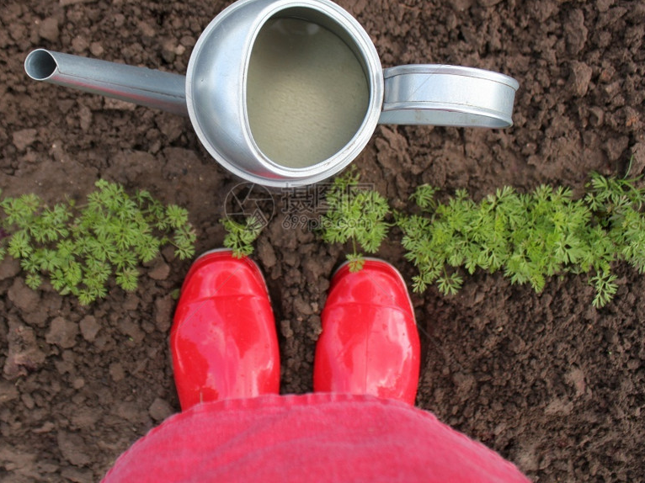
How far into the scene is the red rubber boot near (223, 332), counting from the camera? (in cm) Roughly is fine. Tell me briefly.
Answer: Its depth is about 71 centimeters.
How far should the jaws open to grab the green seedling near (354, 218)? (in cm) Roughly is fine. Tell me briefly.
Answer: That'd be about 7 centimeters.
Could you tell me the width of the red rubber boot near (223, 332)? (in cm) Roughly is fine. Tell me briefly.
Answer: Maybe 11 centimeters.
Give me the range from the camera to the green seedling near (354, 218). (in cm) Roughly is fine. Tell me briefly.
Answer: Roughly 72 centimeters from the viewpoint.
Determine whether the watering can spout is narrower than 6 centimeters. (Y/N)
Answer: Y
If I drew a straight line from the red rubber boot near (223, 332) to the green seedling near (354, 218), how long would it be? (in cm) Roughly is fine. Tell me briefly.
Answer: I'd say 18 centimeters.
